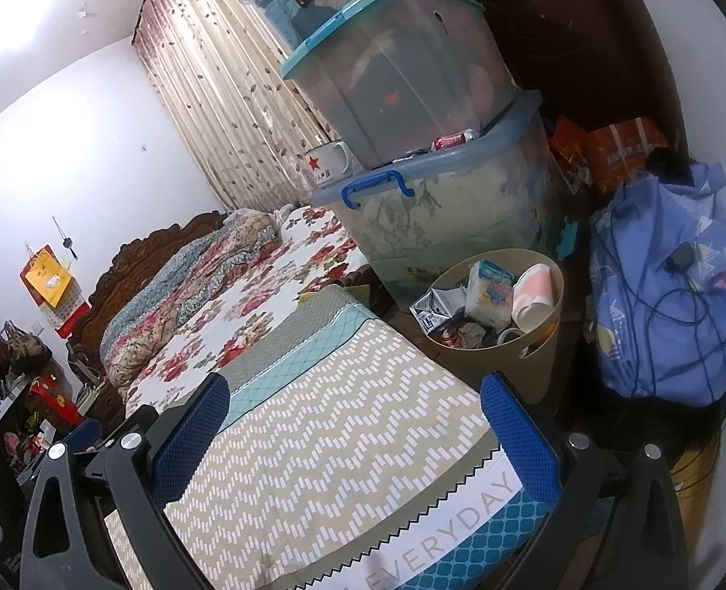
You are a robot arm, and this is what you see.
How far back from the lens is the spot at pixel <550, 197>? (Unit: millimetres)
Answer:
624 mm.
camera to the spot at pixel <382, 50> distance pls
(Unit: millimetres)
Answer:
403 mm.
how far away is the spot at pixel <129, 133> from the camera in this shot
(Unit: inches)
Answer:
71.1 in.
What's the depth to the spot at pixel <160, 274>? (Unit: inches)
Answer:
76.9 in.
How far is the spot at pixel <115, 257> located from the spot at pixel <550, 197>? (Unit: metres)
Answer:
2.648 m.
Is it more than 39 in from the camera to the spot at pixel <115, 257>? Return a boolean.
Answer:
True
